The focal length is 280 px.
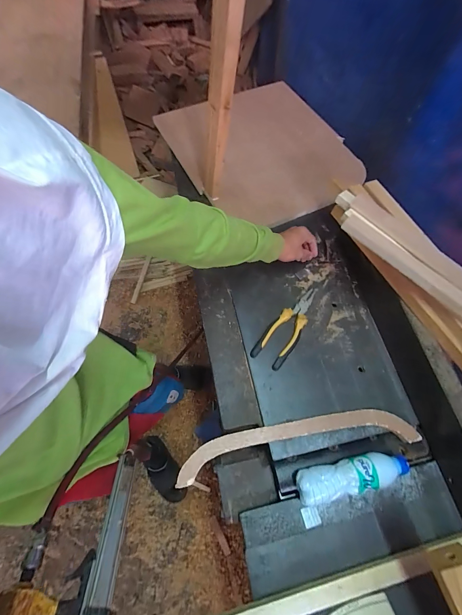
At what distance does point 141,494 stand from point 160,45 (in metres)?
2.933

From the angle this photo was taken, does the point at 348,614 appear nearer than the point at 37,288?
No

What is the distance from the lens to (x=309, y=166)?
758 millimetres

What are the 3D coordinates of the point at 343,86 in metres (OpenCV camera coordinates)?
(0.490, -0.960, 1.228)

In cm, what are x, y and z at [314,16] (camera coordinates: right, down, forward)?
(36.9, -128.6, 124.9)

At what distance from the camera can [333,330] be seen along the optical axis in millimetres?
622

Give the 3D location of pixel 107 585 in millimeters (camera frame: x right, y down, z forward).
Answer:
(-169, 381, 387)

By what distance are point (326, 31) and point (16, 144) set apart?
161.6cm

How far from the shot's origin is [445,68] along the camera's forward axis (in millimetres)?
800

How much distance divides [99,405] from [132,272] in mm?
1185

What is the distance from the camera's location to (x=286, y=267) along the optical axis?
68.3 cm

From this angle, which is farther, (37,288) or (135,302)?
(135,302)

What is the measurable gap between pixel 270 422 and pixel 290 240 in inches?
14.50

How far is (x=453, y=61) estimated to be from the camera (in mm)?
772

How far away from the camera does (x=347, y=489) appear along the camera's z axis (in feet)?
1.551

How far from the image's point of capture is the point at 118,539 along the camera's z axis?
42.8cm

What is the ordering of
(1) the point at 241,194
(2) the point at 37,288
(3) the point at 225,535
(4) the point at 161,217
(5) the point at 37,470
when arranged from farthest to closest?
1. (3) the point at 225,535
2. (1) the point at 241,194
3. (5) the point at 37,470
4. (4) the point at 161,217
5. (2) the point at 37,288

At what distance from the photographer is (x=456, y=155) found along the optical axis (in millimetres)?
850

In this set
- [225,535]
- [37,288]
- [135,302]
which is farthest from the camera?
[135,302]

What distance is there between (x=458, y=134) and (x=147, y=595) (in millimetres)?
1886

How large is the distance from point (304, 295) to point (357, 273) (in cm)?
14.8

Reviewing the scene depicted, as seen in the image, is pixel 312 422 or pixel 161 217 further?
pixel 312 422

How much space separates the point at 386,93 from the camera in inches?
41.55
